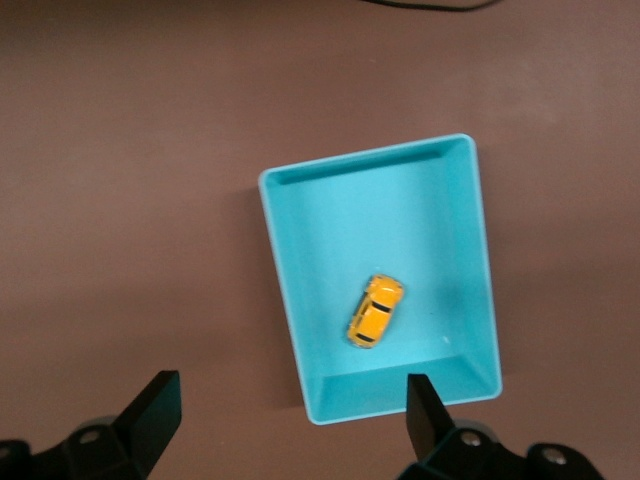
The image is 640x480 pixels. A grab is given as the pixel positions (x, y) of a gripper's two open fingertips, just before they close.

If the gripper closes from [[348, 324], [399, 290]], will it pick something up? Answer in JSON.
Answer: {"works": false, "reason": "too_narrow"}

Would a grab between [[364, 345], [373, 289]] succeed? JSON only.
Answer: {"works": false, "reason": "finger_hits_object"}

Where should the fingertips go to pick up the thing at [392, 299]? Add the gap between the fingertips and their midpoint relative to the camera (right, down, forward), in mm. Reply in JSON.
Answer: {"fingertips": [[353, 300], [392, 319]], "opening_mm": 63, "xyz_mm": [72, 98, 554]}

